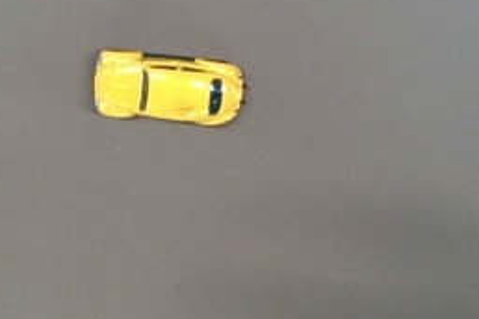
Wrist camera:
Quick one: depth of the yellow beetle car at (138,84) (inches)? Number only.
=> 19.5
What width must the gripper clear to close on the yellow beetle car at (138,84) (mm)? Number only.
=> 44
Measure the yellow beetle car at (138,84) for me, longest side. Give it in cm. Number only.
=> 10.3
